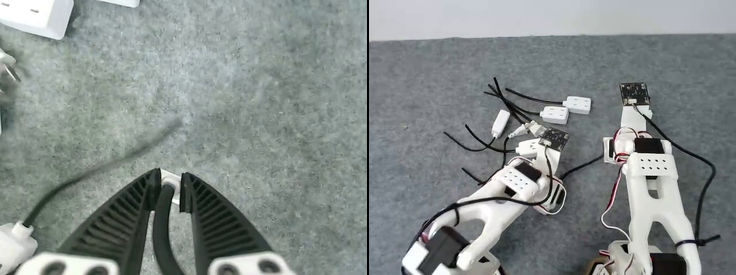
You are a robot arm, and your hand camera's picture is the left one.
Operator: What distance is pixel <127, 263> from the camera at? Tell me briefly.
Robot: Looks like 0.078 metres.
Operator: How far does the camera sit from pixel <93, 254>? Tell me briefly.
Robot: Roughly 0.078 metres.
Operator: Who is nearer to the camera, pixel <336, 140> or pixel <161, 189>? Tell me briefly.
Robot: Pixel <161, 189> is nearer the lens.
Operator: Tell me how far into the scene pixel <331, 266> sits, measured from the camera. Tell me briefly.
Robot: It's 0.187 metres away.
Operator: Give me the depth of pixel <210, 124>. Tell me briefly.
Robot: The depth is 0.184 metres.
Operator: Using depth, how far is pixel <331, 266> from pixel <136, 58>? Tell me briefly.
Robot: It's about 0.205 metres.
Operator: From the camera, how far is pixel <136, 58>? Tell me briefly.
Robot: That's 0.183 metres.
